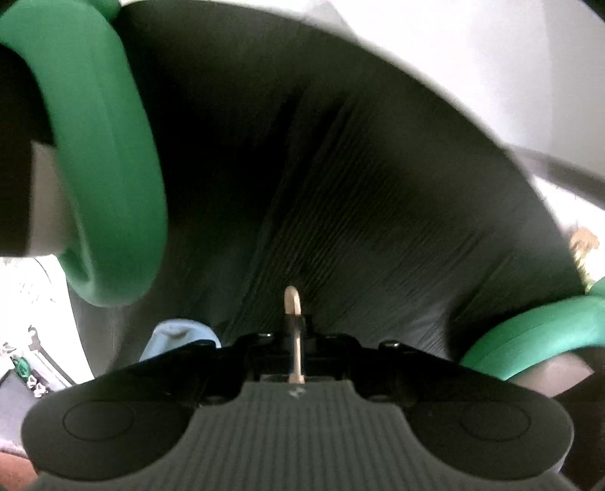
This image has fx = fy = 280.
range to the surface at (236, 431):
4.6 cm
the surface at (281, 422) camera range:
5.0 cm
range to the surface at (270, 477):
3.6 cm
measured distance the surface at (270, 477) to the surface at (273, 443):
0.8 cm
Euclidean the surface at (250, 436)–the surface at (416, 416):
3.4 cm
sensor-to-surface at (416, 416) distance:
4.9 cm
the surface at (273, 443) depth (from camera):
4.4 cm
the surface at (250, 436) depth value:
4.5 cm
